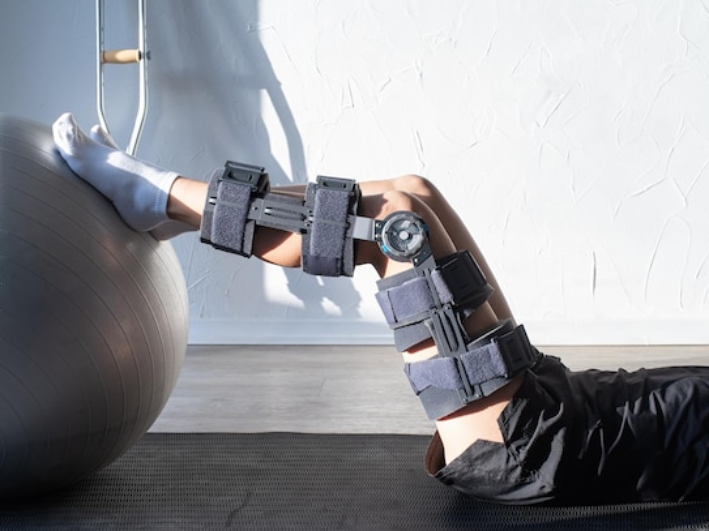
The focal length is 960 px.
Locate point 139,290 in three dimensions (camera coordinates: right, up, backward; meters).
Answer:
(-0.39, -0.05, -1.75)

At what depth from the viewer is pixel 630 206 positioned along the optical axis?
3.50 metres

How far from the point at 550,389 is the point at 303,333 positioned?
1977mm

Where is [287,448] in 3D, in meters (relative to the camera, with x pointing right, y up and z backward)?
(-0.15, -0.40, -2.12)

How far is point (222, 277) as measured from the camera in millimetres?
3668

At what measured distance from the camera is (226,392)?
2961mm

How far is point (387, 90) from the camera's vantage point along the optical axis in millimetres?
3520

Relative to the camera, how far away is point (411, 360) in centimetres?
178

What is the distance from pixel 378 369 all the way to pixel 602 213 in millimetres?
1022

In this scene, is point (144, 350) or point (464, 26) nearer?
point (144, 350)

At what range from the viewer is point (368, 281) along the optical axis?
3639mm

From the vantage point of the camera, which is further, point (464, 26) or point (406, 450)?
point (464, 26)

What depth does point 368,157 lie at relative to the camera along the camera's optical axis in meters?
3.56

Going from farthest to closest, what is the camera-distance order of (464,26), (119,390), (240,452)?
(464,26) → (240,452) → (119,390)

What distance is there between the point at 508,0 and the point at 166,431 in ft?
6.44

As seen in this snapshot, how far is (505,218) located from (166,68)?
137 cm

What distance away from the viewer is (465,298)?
5.54 ft

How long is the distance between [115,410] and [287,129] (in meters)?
2.02

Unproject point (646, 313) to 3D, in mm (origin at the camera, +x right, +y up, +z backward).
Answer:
(1081, -179, -3565)

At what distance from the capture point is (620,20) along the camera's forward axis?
343 cm

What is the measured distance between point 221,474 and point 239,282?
177 cm

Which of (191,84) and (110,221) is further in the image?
(191,84)

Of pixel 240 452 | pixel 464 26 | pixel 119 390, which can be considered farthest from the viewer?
pixel 464 26
